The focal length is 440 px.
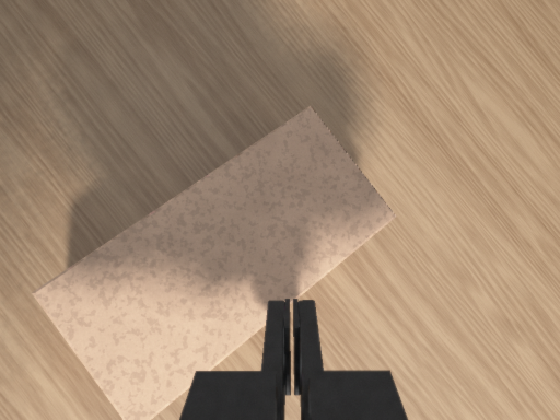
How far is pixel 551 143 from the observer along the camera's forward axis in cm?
22.8

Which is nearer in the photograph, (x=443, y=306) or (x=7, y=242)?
(x=7, y=242)

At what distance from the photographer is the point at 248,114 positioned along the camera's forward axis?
0.197 metres

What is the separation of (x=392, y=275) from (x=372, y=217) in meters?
0.050

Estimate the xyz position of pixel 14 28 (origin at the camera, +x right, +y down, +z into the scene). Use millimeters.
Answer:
(-110, -75, 184)

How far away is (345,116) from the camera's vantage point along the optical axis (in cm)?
20.7

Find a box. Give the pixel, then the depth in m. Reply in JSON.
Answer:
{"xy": [212, 265], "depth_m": 0.142}

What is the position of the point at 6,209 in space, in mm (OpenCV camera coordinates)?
(-104, 0, 169)

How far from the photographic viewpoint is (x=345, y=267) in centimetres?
19.2

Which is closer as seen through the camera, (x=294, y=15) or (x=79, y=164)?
(x=79, y=164)

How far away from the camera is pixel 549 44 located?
0.242m

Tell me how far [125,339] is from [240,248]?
44 millimetres

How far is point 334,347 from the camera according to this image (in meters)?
0.184

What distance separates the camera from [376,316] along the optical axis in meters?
0.190

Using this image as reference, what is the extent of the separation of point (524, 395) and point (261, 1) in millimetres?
215

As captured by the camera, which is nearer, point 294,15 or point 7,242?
point 7,242

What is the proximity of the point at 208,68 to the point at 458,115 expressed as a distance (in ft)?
0.405

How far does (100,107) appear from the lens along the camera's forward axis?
0.604 feet
